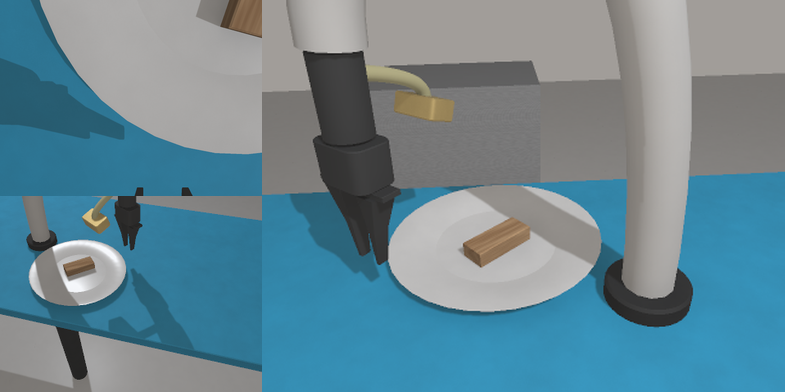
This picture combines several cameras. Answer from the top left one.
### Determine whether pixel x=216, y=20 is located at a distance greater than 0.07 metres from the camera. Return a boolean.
true

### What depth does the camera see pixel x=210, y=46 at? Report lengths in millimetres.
~158 millimetres

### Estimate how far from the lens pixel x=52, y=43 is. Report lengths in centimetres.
~17.1 centimetres

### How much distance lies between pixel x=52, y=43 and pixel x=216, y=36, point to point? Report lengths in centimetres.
~11.3 centimetres

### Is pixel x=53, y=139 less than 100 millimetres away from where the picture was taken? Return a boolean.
false

